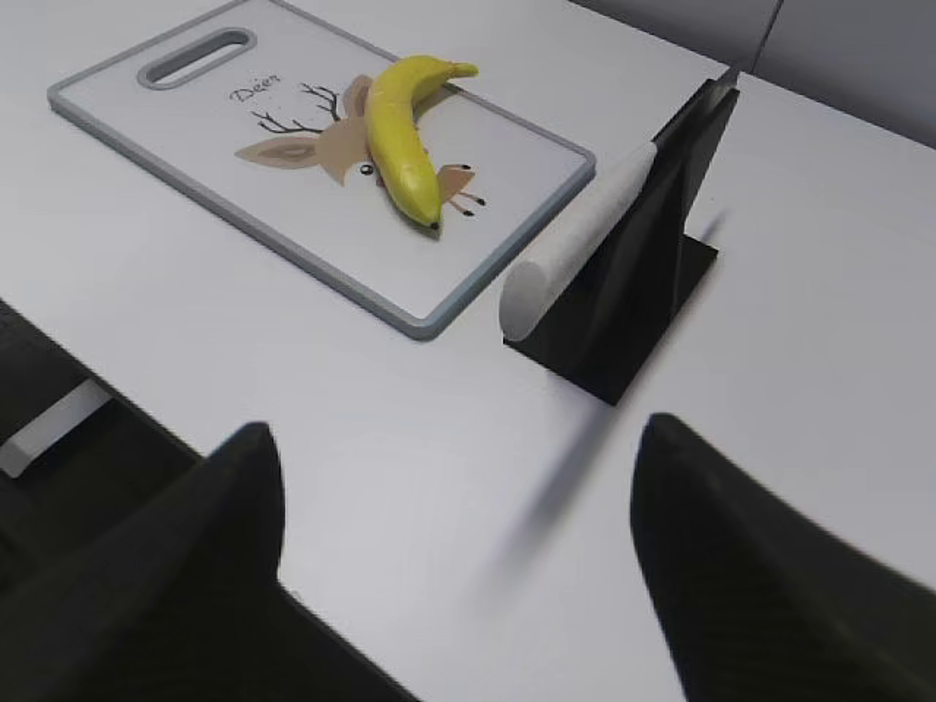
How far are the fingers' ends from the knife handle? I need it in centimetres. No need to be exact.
18 centimeters

